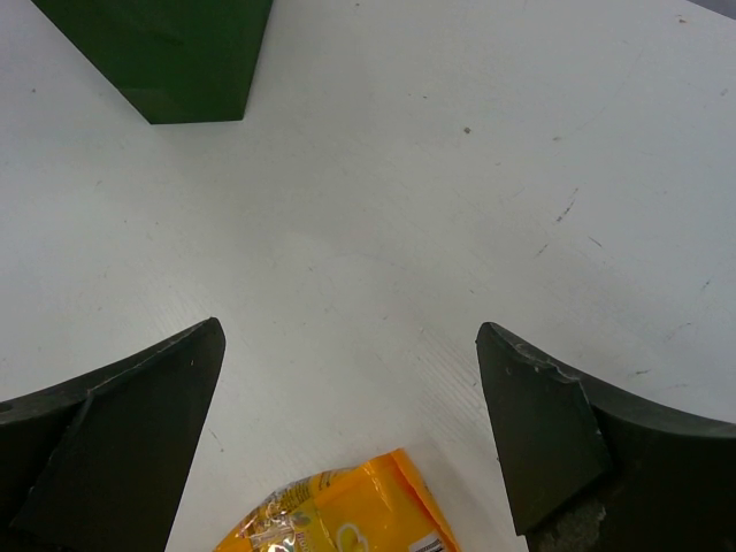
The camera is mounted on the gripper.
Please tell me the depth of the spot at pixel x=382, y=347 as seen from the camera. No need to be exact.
34 centimeters
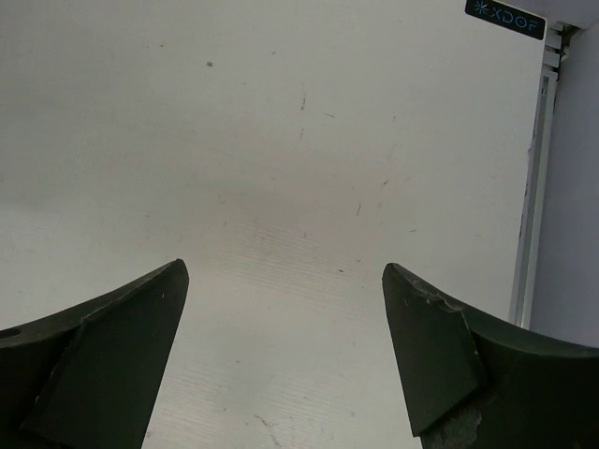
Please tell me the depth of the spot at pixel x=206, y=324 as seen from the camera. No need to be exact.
35 centimeters
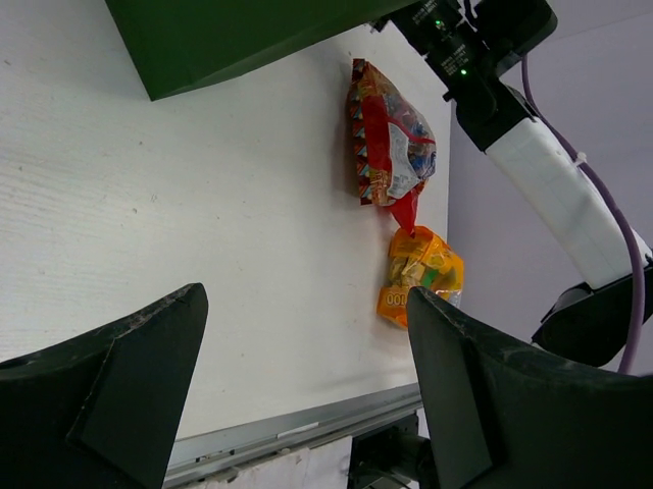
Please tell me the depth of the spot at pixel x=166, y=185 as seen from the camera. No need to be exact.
34 centimeters
